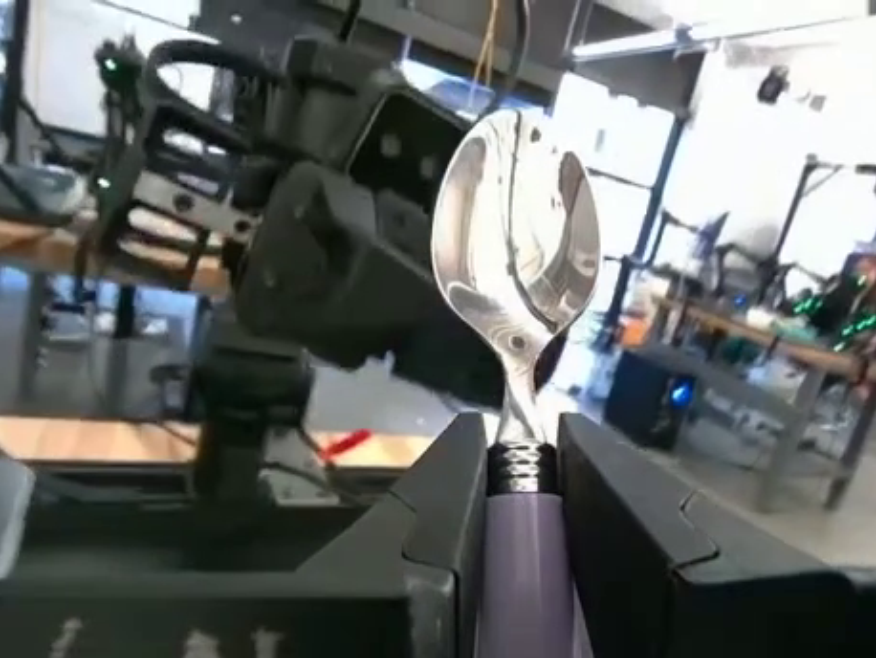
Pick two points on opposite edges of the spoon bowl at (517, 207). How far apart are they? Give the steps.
Real span: about 3.1 cm
Edge pixels: (448, 303), (594, 201)
Span in the image = sqrt((594 - 448)^2 + (303 - 201)^2) = 178 px
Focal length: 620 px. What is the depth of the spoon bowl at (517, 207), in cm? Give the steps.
Depth = focal length * real span / span in the image = 620 * 3.1 / 178 = 10.8 cm
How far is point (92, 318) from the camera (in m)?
2.65
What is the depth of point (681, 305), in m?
3.81
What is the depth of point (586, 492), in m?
0.09
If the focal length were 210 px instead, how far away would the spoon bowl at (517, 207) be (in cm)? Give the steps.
Depth = focal length * real span / span in the image = 210 * 3.1 / 178 = 3.7 cm
